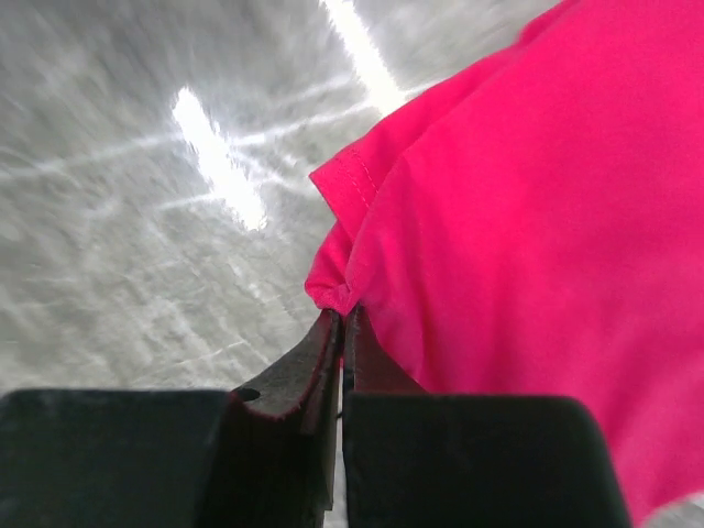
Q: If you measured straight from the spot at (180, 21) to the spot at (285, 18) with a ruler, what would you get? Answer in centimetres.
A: 4.6
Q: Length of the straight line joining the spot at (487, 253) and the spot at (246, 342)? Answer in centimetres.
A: 12.2
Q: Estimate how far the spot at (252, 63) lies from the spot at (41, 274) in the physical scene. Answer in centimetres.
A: 14.7
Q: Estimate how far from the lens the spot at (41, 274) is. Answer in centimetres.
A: 21.2
